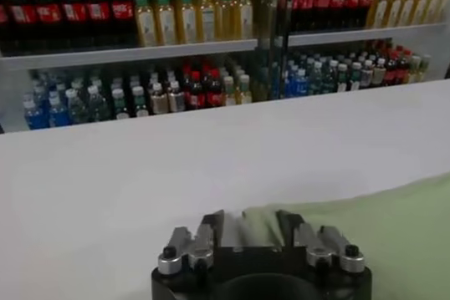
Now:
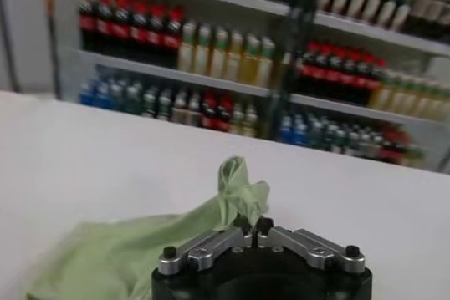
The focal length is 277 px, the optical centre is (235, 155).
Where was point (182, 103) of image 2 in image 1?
[160, 87]
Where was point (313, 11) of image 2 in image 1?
out of view
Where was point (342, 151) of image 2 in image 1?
[348, 87]
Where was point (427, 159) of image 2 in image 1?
[429, 68]
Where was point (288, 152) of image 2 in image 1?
[381, 103]
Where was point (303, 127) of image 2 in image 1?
[302, 72]
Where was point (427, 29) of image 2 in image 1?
out of view
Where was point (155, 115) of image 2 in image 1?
[132, 113]
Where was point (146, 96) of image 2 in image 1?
[114, 92]
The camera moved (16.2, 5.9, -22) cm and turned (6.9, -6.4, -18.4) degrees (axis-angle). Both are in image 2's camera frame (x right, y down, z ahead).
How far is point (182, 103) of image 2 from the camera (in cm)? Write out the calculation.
In image 1: (160, 87)
Lens distortion: small
With the camera's turn undone = (160, 87) rotated by (-6.9, 6.4, 18.4) degrees = (212, 108)
Disparity in x = 212 − 182 = 30 px
Pixels from centre = 212 − 235 = -23 px
Depth = (focal length × move right − pixels from centre × move ahead) / disparity = (277 × 16.2 − (-23) × (-22)) / 30 = (4487.4 − 506) / 30 = 3981.4 / 30 = 132.7 cm
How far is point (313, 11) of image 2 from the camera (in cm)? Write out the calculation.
In image 1: out of view, so can't triangulate
Depth by eye ≈ 107.5 cm
